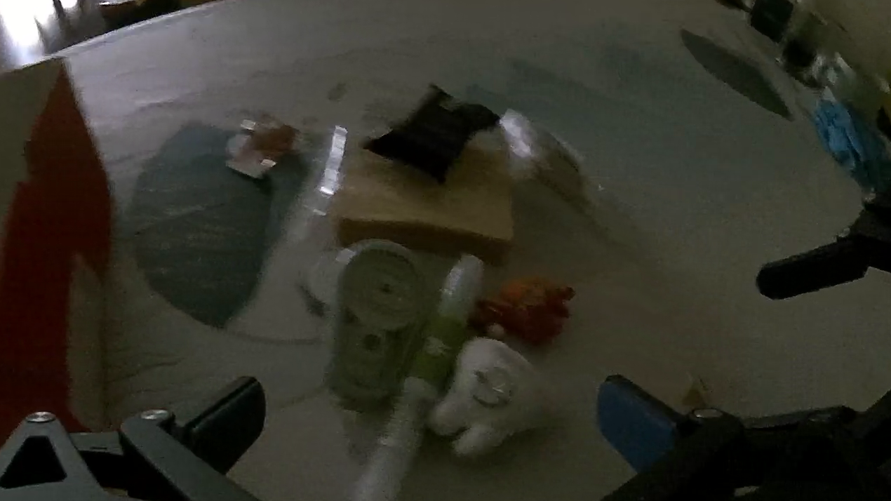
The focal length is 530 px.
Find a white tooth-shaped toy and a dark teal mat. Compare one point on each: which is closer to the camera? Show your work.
White tooth-shaped toy: at (491, 399), depth ≈ 22.0 cm
Dark teal mat: at (200, 224), depth ≈ 29.7 cm
Depths: 22.0 < 29.7
Closer to the camera: white tooth-shaped toy
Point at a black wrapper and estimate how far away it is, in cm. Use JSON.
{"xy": [435, 132], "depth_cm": 29.5}
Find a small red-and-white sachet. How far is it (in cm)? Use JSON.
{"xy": [259, 147], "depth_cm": 32.0}
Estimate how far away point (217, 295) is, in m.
0.268
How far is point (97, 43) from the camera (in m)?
0.438
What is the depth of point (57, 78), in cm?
21.8
